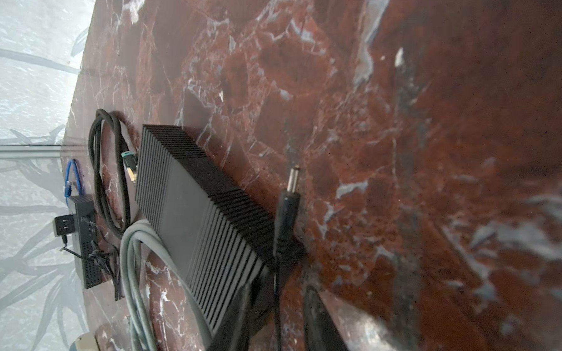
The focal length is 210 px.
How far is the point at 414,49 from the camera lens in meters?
0.07

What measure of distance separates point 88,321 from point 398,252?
2.692 feet

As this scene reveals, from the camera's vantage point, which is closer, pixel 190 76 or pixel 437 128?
pixel 437 128

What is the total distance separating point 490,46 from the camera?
0.207 feet

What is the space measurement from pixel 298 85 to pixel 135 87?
21.2 centimetres

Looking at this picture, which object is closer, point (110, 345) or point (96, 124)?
point (96, 124)

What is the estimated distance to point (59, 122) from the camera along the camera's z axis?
55.5 cm

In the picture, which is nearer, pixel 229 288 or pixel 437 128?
pixel 437 128

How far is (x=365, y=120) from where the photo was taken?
8.6cm

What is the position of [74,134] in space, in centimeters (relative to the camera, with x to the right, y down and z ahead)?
(-45.3, -8.5, 45.1)

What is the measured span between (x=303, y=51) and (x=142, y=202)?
161 millimetres

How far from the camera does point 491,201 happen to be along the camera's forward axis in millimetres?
66

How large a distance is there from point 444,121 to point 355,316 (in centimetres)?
8.2

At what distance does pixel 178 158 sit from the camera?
0.13m

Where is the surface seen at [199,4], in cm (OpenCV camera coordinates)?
(-5.7, -11.1, 14.4)

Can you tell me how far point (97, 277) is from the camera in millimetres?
408

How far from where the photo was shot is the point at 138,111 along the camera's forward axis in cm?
22.4

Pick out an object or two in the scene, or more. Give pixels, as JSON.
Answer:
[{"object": "plug", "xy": [289, 194]}]
